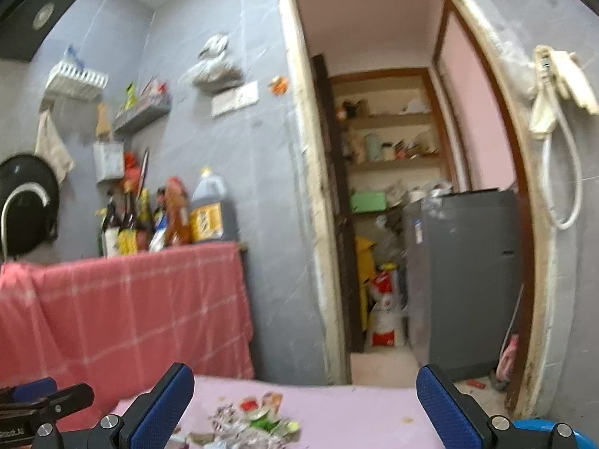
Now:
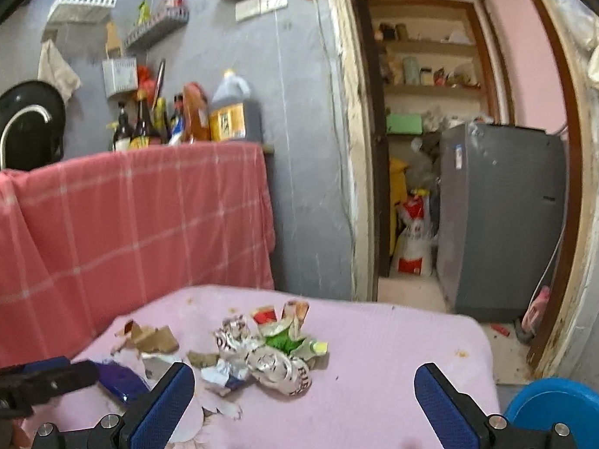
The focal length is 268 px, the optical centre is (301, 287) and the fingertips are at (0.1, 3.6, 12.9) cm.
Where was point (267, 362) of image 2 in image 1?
[254, 438]
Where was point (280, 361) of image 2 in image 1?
[263, 437]
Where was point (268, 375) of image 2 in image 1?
[255, 447]
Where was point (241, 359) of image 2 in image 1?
[233, 437]
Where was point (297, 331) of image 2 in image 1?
[275, 415]
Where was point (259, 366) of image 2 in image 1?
[247, 441]
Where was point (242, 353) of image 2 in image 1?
[234, 433]
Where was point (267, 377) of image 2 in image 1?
out of view
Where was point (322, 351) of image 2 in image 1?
[295, 428]
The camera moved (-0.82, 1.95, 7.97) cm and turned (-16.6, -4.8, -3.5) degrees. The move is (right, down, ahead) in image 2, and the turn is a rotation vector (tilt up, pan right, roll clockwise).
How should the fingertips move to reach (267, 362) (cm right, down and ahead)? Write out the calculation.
In image 1: (254, 438)
Lens distortion: too large to triangulate
Depth by eye ≈ 19.7 cm
Right of the camera ≈ -2.5 cm
Down from the camera ≈ 5.7 cm
From the fingertips = (right, down, depth) - fingertips = (-2.5, 5.7, 19.7) - (0.1, 3.6, 12.9) = (-2.6, 2.1, 6.8) cm
Would closing now pinch that exact spot? no
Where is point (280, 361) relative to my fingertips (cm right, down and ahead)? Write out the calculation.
In image 1: (263, 437)
Lens distortion: too large to triangulate
Depth by eye ≈ 19.7 cm
Right of the camera ≈ -1.6 cm
Down from the camera ≈ 5.6 cm
From the fingertips = (right, down, depth) - fingertips = (-1.6, 5.6, 19.7) - (0.1, 3.6, 12.9) = (-1.7, 2.0, 6.8) cm
Would closing now pinch that exact spot? no
